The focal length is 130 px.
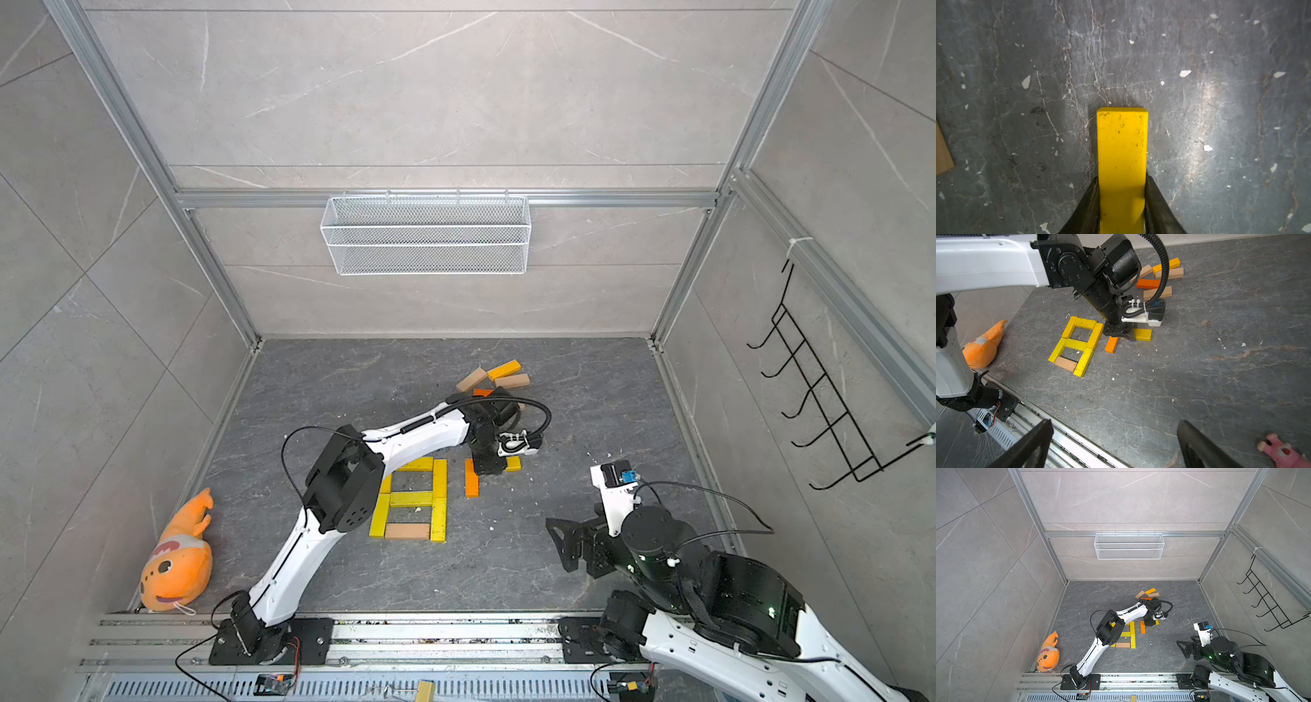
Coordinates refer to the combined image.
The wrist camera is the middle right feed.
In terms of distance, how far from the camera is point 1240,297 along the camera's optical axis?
0.358m

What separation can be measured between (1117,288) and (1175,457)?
0.331m

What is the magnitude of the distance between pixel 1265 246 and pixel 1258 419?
483 mm

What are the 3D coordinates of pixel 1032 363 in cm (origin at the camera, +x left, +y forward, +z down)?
(31.4, 48.7, 4.5)

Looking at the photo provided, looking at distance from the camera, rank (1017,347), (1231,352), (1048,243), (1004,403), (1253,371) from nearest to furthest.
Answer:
(1048,243) → (1253,371) → (1231,352) → (1004,403) → (1017,347)

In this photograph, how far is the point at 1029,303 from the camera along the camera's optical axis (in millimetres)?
665

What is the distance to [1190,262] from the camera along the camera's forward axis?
1.521ft

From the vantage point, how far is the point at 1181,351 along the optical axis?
34.5 centimetres

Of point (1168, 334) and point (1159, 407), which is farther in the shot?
point (1168, 334)

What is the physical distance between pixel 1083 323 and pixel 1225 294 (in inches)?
17.63

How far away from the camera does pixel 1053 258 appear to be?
7.28 inches

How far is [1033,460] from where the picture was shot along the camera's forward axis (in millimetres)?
65

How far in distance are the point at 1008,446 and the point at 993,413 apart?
12.8 centimetres

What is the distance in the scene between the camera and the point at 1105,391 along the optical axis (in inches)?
14.22

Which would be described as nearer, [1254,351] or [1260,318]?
[1254,351]

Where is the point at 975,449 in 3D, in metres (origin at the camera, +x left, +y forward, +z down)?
(0.437, 0.404, 0.285)

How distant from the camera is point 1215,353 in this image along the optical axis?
0.319 m
